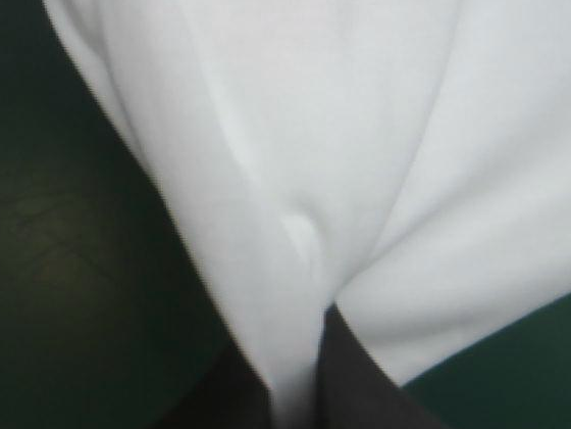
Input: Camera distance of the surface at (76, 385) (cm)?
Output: Roughly 18.7 cm from the viewpoint.
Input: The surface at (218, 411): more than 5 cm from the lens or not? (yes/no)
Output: yes
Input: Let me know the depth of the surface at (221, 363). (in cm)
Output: About 8.8 cm.
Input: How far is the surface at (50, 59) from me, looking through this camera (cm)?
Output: I'd estimate 15.7 cm.
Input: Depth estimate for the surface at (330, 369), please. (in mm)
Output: The surface at (330, 369) sits about 85 mm away.
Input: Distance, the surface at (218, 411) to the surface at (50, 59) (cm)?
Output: About 12.9 cm apart.
